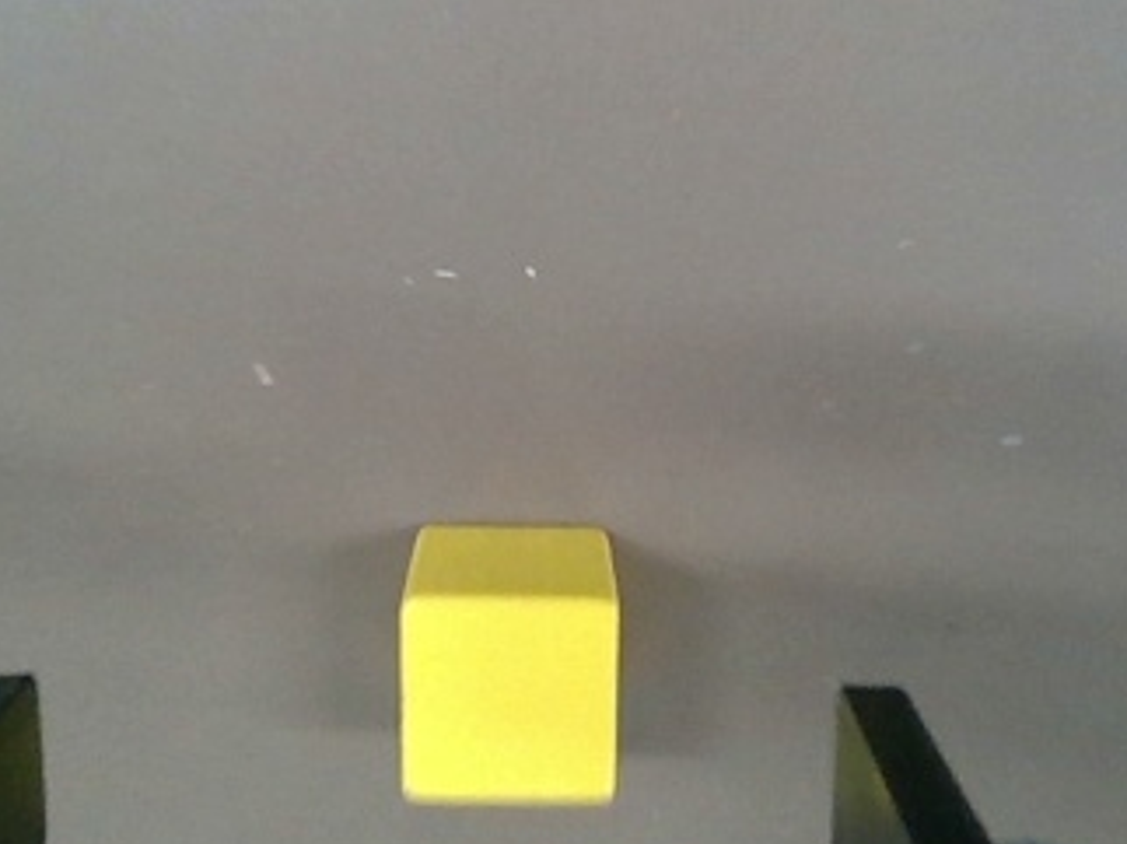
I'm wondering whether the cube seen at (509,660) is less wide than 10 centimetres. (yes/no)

yes

